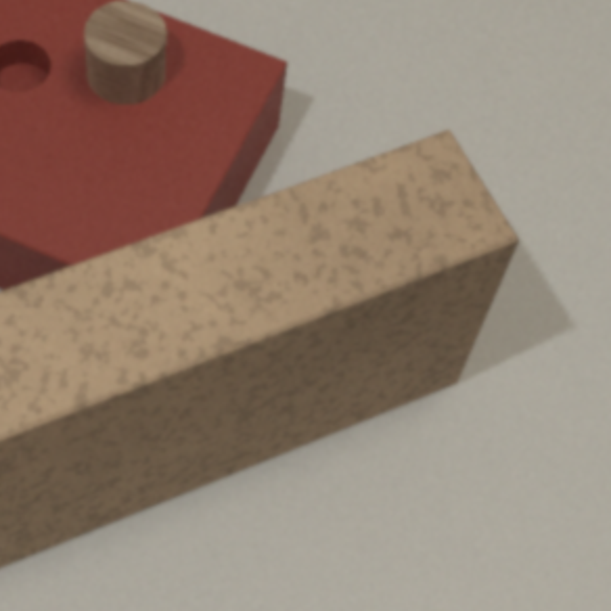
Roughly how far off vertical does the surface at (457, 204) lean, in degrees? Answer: 90 deg
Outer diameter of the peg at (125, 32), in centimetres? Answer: 2.0 centimeters
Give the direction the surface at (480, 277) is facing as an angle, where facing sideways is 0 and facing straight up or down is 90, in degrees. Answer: 0 deg
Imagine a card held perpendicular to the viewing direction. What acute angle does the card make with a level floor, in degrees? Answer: 29 deg
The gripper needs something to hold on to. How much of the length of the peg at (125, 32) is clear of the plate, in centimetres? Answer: 1.7 centimeters
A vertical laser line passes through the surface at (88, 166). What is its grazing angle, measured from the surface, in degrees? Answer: 90 deg
